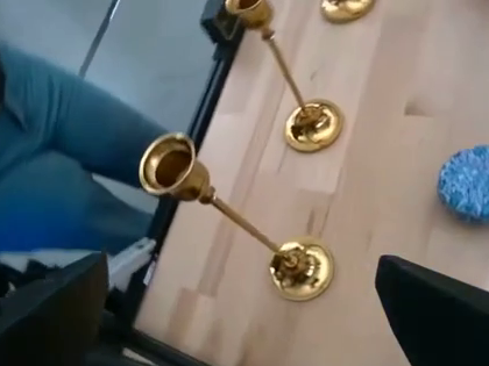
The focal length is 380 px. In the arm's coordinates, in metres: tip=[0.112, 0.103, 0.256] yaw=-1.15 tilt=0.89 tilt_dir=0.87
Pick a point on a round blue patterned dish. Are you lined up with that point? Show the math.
Round blue patterned dish: pixel (486, 178)
Spot straight below the gripper: (371, 342)
Gap right in the picture ~ 0.108 m
Gap up in the picture ~ 0.113 m
Picture right, in the arm's axes = (cos(yaw), sin(yaw)) = (cos(-1.15), sin(-1.15)) = (0.408, -0.913)
Picture up, in the arm's axes = (-sin(yaw), cos(yaw)) = (0.913, 0.408)
Move = gap right * picture right + gap up * picture up = 0.108 * (0.408, -0.913) + 0.113 * (0.913, 0.408) = (0.147, -0.052) m
Goal = tip + move = (0.112, 0.103) + (0.147, -0.052) = (0.259, 0.051) m
Distance to move = sqrt(0.147**2 + (-0.052)**2) = 0.156 m
Lined up (within 0.02 m)? 0.156 >= 0.02, so no
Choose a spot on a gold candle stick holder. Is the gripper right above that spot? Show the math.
Gold candle stick holder: pixel (172, 173)
Spot straight below the gripper: (371, 342)
Gap right in the picture ~ -0.058 m
Gap up in the picture ~ 0.070 m
Picture right, in the arm's axes = (cos(yaw), sin(yaw)) = (cos(-1.15), sin(-1.15)) = (0.408, -0.913)
Picture up, in the arm's axes = (-sin(yaw), cos(yaw)) = (0.913, 0.408)
Move = gap right * picture right + gap up * picture up = -0.058 * (0.408, -0.913) + 0.070 * (0.913, 0.408) = (0.040, 0.082) m
Goal = tip + move = (0.112, 0.103) + (0.040, 0.082) = (0.152, 0.185) m
Distance to move = sqrt(0.040**2 + 0.082**2) = 0.091 m
Lined up (within 0.02 m)? 0.091 >= 0.02, so no
